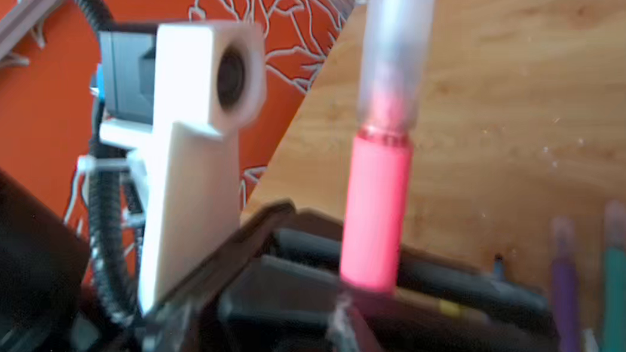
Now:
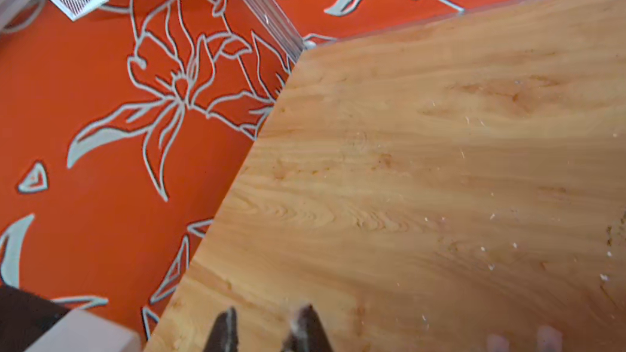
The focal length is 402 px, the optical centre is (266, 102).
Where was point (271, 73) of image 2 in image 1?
[323, 31]
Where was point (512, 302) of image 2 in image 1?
[577, 190]
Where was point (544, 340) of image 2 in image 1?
[613, 215]
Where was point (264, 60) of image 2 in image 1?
[316, 17]
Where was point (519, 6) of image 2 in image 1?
out of view
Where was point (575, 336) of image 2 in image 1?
out of view
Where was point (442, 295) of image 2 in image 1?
[503, 194]
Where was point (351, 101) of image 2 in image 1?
hidden
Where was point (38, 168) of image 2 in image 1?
hidden
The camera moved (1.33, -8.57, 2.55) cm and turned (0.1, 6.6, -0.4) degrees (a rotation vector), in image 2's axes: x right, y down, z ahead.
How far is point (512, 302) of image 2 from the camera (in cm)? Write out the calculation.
In image 1: (577, 190)
Lens distortion: small, but non-square pixels can throw off triangulation
Depth by eye ≈ 33.6 cm
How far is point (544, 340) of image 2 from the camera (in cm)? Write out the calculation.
In image 1: (613, 215)
Lens distortion: small, but non-square pixels can throw off triangulation
Depth by eye ≈ 30.2 cm
